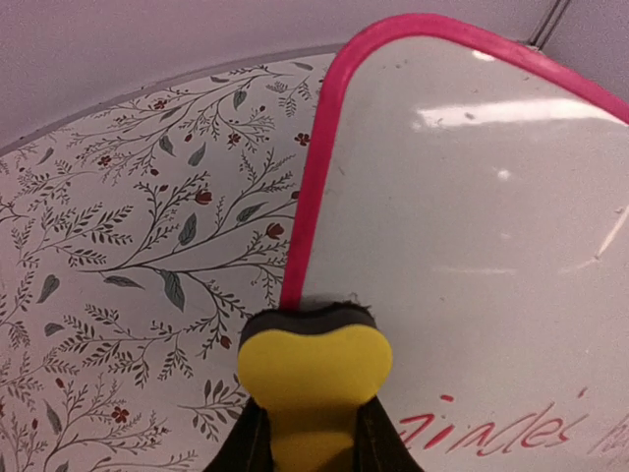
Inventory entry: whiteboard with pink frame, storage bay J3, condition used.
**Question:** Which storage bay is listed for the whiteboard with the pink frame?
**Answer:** The whiteboard is listed in storage bay J3.

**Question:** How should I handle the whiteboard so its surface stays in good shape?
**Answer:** Wipe it gently with a soft eraser or cloth and avoid scratching the glossy surface.

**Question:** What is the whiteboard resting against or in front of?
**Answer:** A floral-patterned surface

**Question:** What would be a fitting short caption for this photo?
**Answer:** Gripper wiping a whiteboard

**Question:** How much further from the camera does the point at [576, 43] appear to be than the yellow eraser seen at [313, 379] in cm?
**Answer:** It's 41.0 cm farther away.

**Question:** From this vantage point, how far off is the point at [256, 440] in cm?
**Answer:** Maybe 7.1 cm.

